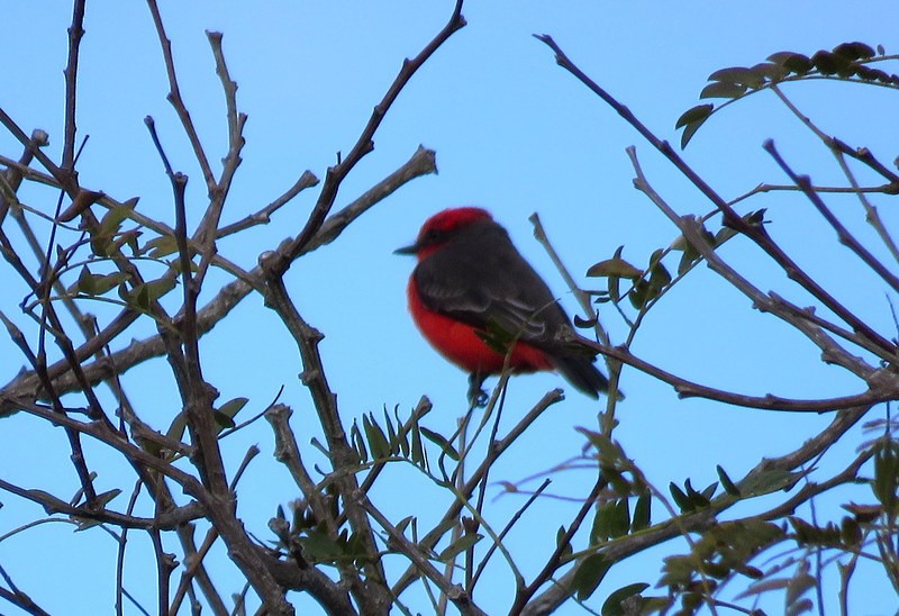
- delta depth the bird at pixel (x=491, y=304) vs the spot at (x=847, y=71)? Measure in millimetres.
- 418 mm
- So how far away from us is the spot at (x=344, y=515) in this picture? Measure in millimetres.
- 530 mm
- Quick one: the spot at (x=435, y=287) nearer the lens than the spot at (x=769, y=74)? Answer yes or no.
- no
